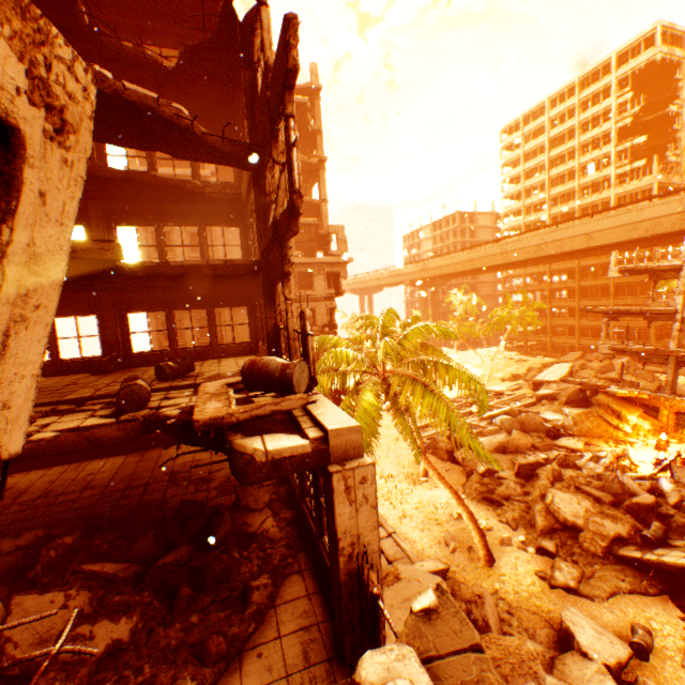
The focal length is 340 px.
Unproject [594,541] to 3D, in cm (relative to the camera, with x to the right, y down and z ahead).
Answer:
(1034, 814, 1405)

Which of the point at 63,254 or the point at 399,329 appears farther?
the point at 399,329

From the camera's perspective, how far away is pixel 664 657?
1020 cm

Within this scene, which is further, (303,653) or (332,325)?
(332,325)

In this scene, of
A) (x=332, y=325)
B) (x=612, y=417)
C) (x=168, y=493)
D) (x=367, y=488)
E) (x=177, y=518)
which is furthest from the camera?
(x=332, y=325)

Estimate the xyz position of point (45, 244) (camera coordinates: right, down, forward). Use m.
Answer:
(-1.24, -0.41, 1.44)

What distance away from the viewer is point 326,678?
4.29 m

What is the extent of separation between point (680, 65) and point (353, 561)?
68.7 metres

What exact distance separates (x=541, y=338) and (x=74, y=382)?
217 feet

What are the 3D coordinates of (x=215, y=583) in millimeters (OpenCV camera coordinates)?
(-2060, 3920, 5562)

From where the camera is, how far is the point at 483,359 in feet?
215

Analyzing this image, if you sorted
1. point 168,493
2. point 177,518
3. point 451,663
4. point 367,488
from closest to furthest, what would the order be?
point 451,663
point 367,488
point 177,518
point 168,493

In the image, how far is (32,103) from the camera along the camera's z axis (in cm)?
124

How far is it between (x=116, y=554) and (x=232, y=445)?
3395 mm

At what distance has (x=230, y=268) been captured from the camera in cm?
849

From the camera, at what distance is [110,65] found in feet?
31.2

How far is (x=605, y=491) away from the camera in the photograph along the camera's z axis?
16531mm

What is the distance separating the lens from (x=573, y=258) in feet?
159

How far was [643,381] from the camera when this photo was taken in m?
30.7

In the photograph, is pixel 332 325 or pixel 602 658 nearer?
pixel 602 658

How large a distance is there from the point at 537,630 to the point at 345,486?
1191 cm

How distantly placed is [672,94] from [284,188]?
67.0 metres

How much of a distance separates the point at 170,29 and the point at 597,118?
62.5 m
